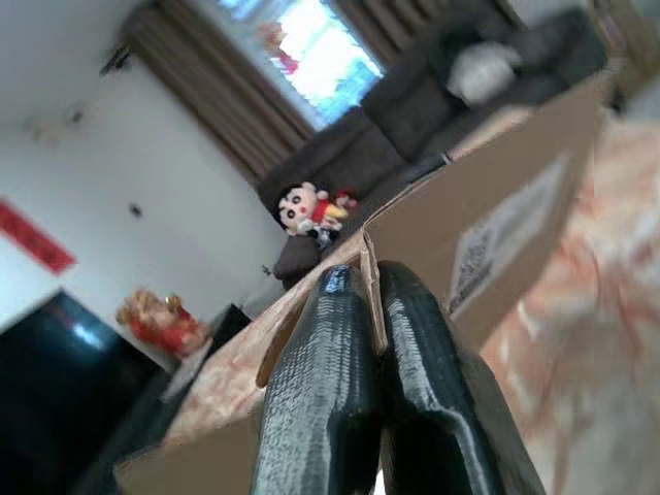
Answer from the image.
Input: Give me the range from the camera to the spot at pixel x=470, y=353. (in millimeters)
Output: 66 mm
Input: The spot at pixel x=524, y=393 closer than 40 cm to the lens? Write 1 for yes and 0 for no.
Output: 1
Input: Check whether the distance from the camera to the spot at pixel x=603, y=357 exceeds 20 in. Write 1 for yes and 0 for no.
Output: 0
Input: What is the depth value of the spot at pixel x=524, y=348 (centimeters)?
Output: 31.6 cm
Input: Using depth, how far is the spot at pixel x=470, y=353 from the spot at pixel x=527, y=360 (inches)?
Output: 10.9 in
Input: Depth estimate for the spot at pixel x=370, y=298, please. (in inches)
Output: 3.0 in
